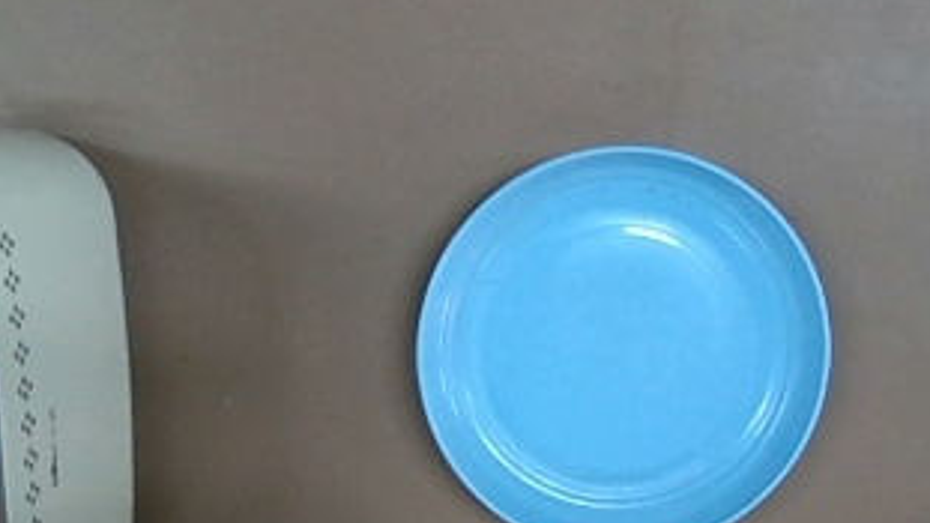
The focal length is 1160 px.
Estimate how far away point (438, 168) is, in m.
0.56
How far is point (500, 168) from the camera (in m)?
0.56
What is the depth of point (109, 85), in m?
0.54
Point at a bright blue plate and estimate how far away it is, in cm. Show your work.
Location: (623, 318)
Edge pixels: (420, 351), (829, 351)
Apparent size = 829 - 420 = 409 px
True size ≈ 19.7 cm
Distance from the camera = focal length * true size / apparent size = 1160 * 19.7 / 409 = 55.9 cm
